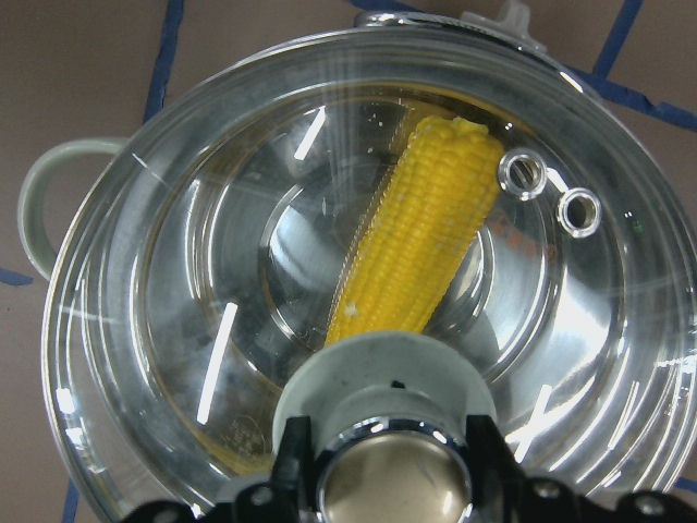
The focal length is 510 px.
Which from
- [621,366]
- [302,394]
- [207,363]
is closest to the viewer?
[302,394]

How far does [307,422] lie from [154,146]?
0.105 m

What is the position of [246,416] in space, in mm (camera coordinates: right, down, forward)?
(-54, 80, 261)

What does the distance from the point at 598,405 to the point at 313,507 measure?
0.479 feet

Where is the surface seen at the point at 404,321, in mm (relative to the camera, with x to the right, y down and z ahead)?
(26, 29, 245)

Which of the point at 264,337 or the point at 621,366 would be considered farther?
the point at 264,337

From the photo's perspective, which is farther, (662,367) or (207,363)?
(207,363)

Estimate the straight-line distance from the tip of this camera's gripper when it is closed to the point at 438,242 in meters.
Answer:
0.100

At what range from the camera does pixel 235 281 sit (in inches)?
10.63

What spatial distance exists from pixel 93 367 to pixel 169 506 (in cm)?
10.6

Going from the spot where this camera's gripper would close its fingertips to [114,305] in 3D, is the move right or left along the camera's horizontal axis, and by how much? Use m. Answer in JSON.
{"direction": "left", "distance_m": 0.102}

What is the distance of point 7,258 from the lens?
34.0 cm

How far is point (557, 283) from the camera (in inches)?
10.29

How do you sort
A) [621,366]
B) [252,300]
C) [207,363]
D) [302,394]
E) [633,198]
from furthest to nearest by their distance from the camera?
[252,300] → [207,363] → [621,366] → [633,198] → [302,394]

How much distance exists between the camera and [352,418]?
0.131 meters

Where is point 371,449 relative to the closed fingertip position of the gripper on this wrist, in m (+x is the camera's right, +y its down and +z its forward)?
(-0.007, -0.011, -0.035)

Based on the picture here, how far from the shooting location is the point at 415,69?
17.1cm

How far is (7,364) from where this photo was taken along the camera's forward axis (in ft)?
1.204

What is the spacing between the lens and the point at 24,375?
369 millimetres

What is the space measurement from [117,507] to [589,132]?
220 mm

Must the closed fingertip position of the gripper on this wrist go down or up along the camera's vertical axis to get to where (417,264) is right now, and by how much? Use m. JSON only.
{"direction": "up", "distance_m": 0.056}

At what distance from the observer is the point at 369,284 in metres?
0.244

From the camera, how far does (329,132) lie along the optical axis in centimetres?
24.0

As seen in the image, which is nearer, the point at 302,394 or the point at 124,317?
the point at 302,394

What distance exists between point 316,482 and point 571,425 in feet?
0.487

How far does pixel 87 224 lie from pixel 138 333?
0.054 meters

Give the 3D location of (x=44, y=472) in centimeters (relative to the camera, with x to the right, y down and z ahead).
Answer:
(-24.2, 16.7, 39.8)
